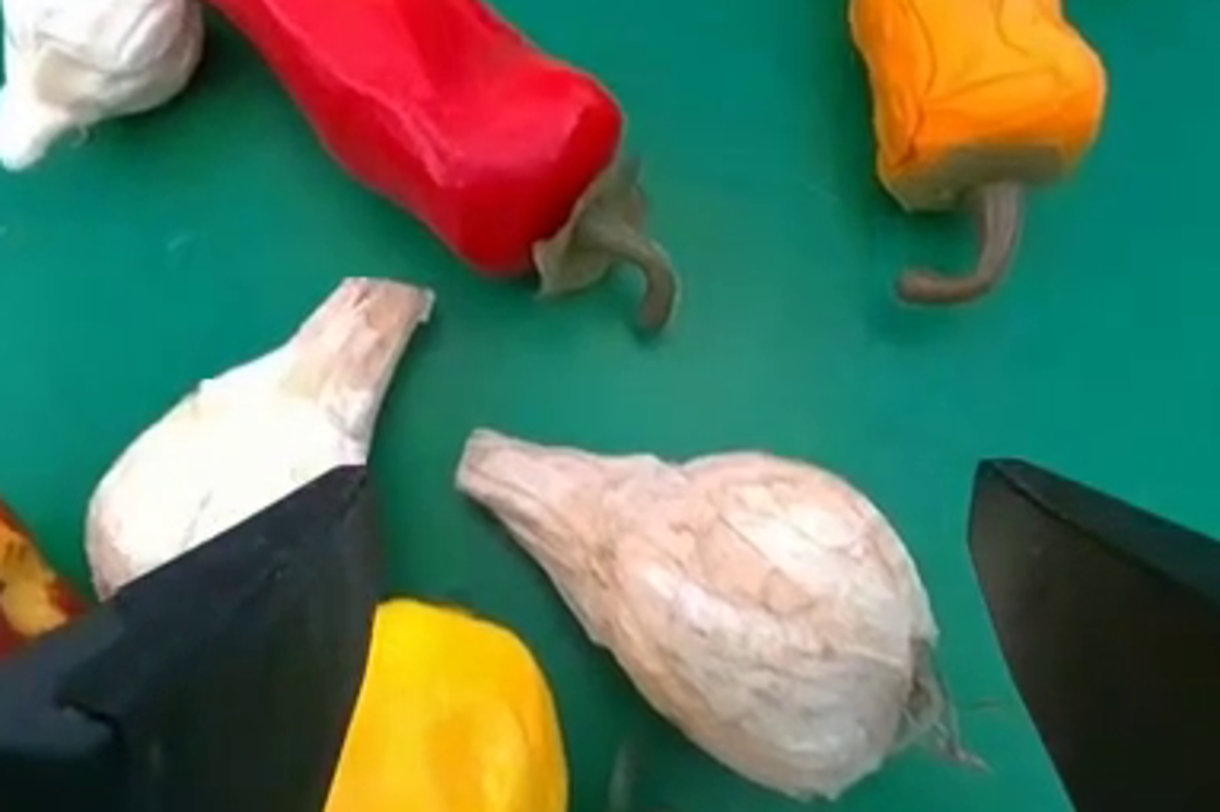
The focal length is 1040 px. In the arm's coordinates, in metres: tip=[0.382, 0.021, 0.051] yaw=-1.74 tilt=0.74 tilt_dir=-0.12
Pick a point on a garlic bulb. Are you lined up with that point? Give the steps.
Garlic bulb: at (731, 581)
Going straight down, the gripper lands at: (660, 565)
Offset right in the image ≈ 0.008 m
Offset up in the image ≈ -0.002 m
Image right, in the arm's axes = (cos(yaw), sin(yaw)) = (cos(-1.74), sin(-1.74)) = (-0.168, -0.986)
Image up, in the arm's axes = (-sin(yaw), cos(yaw)) = (0.986, -0.168)
Move = offset right × image right + offset up × image up = 0.008 × (-0.168, -0.986) + (-0.002) × (0.986, -0.168) = (-0.003, -0.008) m
Target = tip + move = (0.382, 0.021) + (-0.003, -0.008) = (0.379, 0.013) m
Distance to move = √((-0.003)² + (-0.008)²) = 0.009 m
Lined up (within 0.02 m)? 0.009 < 0.02, so yes
